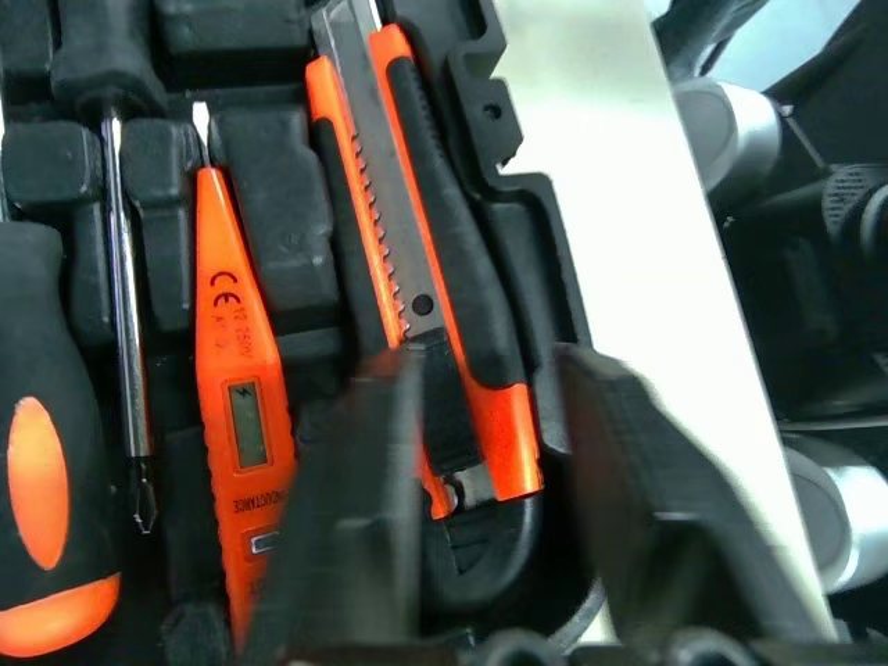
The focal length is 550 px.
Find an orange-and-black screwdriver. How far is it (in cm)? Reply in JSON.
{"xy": [242, 389], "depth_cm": 11.8}
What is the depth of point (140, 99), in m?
0.13
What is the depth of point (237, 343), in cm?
12.0
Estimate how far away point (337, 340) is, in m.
0.13
